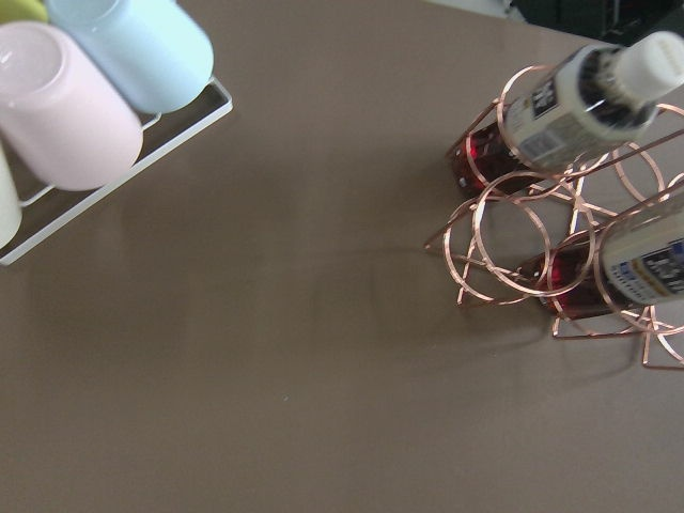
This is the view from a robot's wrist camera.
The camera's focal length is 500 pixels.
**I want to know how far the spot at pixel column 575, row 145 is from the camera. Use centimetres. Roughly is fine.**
It's about 35 cm away.

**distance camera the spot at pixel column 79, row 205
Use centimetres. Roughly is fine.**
Roughly 42 cm from the viewpoint.

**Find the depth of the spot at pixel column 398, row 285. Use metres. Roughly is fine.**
It's about 0.46 m away.

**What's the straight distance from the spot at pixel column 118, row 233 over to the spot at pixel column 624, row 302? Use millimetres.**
Around 404 mm.

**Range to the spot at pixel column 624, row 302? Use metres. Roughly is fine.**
0.36 m from the camera.

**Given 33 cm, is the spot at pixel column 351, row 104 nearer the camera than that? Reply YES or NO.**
NO

